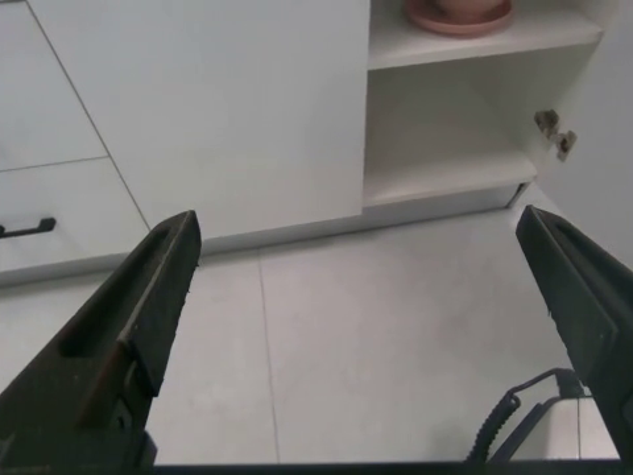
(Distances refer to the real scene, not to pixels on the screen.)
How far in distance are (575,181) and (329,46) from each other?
0.535 m

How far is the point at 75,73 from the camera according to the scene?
0.556m

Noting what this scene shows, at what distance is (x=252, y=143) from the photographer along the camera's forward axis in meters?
0.682

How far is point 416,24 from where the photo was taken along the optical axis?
0.695 m

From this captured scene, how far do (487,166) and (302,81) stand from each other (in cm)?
48.0

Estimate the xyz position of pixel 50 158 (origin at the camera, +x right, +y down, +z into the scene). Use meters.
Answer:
(-0.390, -0.115, 0.646)

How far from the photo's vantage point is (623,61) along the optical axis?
643 mm

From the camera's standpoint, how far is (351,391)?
2.438 ft

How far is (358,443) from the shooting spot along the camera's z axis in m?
0.689

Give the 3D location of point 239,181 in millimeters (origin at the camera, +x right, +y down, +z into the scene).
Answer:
(-130, -95, 737)

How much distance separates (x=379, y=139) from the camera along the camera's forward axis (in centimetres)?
96.5

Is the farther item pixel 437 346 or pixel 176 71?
pixel 437 346

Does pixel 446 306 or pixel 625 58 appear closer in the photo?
pixel 625 58

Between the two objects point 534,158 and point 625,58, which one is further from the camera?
point 534,158

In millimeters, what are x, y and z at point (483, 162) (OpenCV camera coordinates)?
(352, -158, 909)

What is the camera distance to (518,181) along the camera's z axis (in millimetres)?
888

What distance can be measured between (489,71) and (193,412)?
931 mm

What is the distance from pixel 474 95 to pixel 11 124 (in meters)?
0.939

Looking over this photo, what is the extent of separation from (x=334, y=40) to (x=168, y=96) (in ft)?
0.781

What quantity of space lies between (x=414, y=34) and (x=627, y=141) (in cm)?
37.7

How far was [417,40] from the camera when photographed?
0.665 metres

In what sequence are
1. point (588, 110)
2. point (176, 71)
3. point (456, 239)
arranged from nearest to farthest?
point (176, 71) < point (588, 110) < point (456, 239)

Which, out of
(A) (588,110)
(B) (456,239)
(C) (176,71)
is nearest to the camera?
(C) (176,71)
